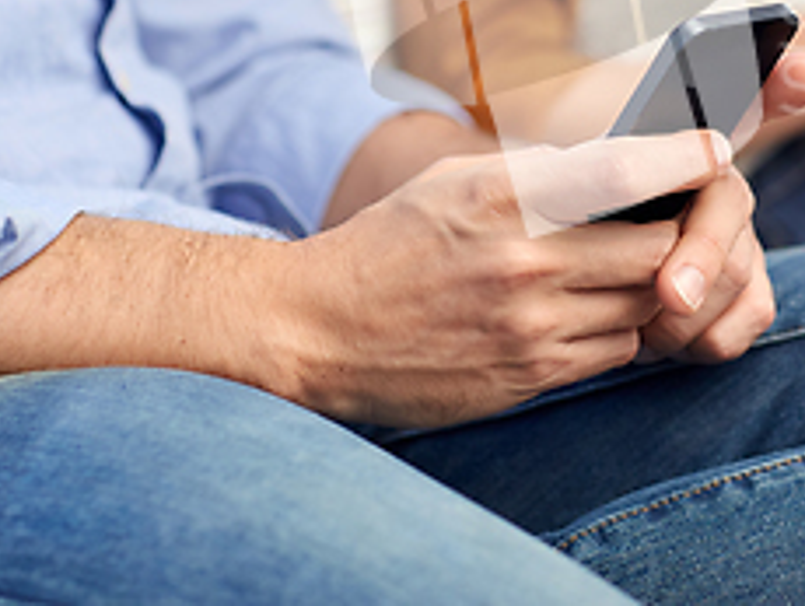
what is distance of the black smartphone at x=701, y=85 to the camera Approx. 0.756 m.
